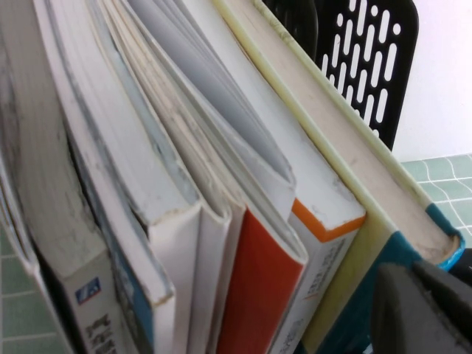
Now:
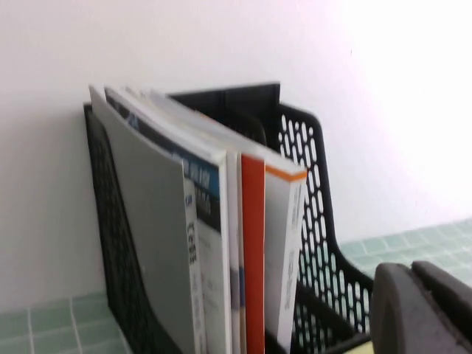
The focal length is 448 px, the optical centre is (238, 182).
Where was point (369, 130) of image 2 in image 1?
[446, 33]
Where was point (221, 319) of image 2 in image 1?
out of view
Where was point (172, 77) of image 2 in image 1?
out of view
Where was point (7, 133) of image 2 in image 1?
out of view
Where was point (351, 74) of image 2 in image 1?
out of view
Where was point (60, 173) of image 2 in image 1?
out of view
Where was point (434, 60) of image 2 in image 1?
out of view
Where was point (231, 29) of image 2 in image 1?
out of view
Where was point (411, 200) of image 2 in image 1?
[460, 128]
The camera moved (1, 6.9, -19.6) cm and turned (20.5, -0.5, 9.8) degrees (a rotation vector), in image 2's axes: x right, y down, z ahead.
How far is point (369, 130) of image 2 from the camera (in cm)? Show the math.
In image 1: (446, 33)
Lens distortion: small
Corrected for the turn = (446, 33) rotated by (-20.5, 0.5, -9.8) degrees = (424, 166)
Disparity in x = 424 − 369 = 55 px
Pixels from centre = 424 − 238 = 186 px
Depth = (focal length × move right − pixels from centre × move ahead) / disparity = (448 × 1 − 186 × (-19.6)) / 55 = (448 − (-3645.6)) / 55 = 4093.6 / 55 = 74.4 cm
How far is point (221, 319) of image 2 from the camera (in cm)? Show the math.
In image 1: out of view, so can't triangulate
Depth by eye ≈ 34.6 cm
